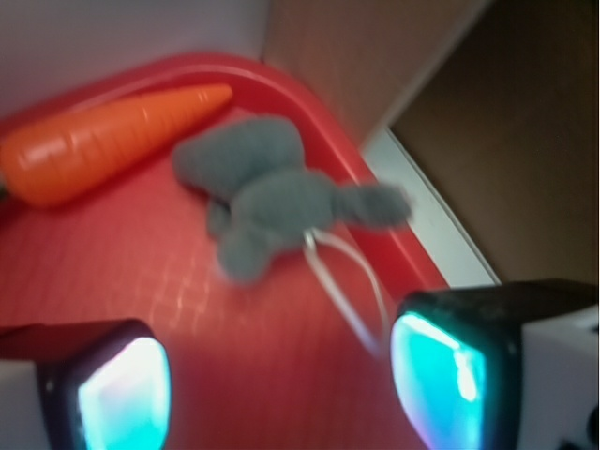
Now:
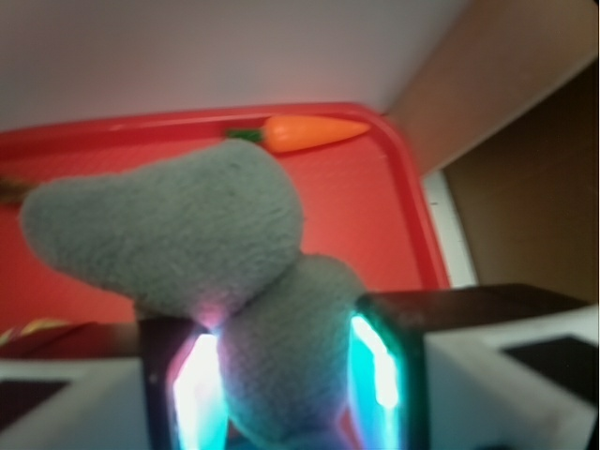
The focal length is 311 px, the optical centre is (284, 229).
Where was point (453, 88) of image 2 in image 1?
out of view
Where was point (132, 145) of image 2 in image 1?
out of view
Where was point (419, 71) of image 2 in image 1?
out of view
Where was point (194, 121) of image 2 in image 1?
out of view
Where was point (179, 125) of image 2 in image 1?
out of view
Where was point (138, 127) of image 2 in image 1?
out of view
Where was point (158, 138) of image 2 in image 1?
out of view
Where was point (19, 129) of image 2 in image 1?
out of view
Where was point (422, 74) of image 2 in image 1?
out of view
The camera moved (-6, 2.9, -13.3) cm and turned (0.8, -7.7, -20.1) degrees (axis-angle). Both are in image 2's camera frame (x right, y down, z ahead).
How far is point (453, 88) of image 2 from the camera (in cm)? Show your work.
Match in image 1: out of view, so can't triangulate
Depth ≈ 21.4 cm
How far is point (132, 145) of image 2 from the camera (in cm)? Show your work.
Match in image 1: out of view, so can't triangulate
Depth ≈ 23.9 cm
